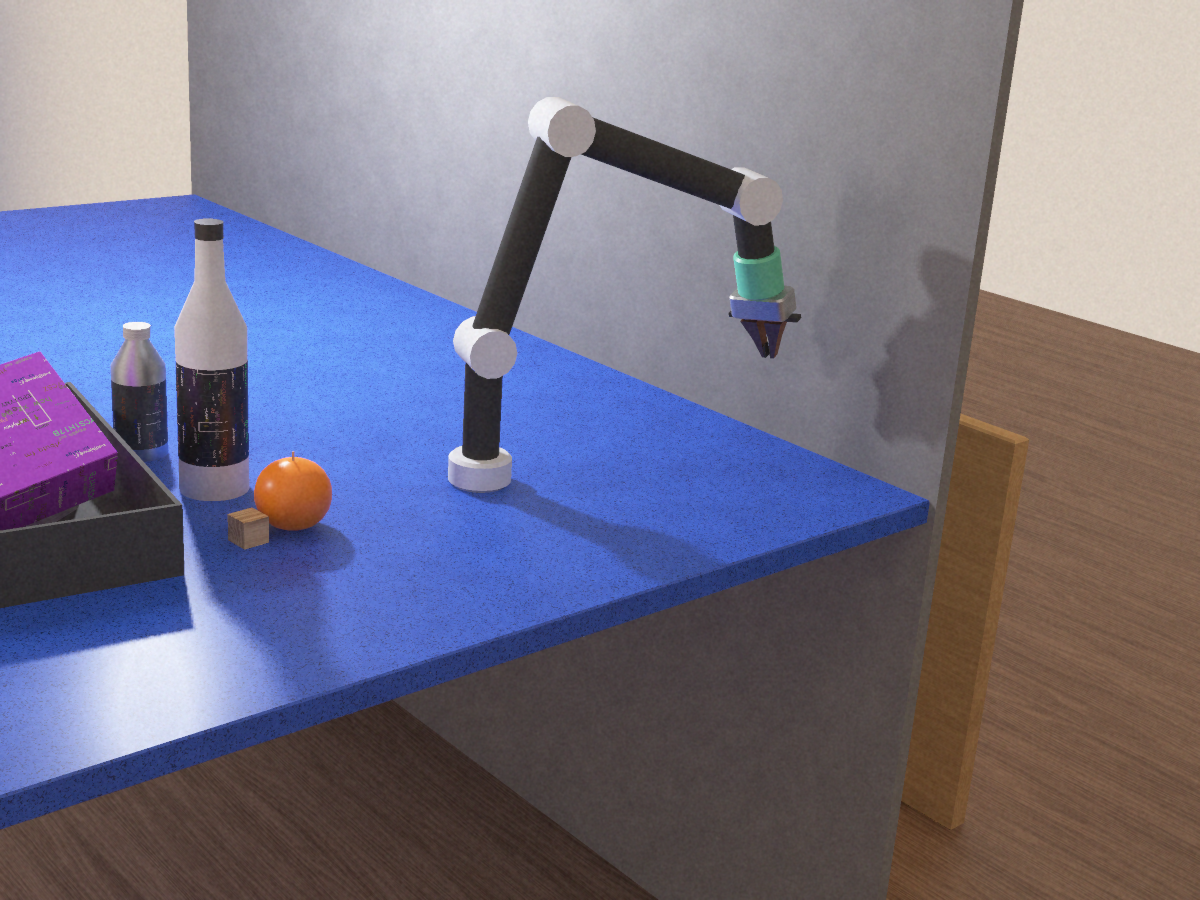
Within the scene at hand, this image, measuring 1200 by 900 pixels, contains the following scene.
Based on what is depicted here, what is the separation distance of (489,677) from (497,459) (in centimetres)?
93.7

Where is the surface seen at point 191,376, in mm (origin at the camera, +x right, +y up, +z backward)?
(-433, 78, -1689)

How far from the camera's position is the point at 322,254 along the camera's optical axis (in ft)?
9.143

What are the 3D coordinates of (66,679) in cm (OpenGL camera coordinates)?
(-45.5, -19.6, -135.8)

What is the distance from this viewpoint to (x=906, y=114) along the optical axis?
1.802 meters

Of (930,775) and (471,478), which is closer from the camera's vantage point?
(471,478)

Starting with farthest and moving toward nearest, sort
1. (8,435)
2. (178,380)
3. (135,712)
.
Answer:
(178,380) → (8,435) → (135,712)

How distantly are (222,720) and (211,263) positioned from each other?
557 mm

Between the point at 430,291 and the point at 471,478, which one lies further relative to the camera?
the point at 430,291

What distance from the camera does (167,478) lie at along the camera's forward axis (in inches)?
70.44

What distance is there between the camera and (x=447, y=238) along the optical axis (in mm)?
2533

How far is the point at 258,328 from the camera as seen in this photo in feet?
7.707

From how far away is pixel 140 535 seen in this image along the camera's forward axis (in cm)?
152.2

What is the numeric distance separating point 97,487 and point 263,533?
0.171 m

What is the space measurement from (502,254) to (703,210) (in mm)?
425

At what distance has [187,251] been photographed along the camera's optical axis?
274.5 centimetres

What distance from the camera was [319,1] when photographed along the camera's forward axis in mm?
2693
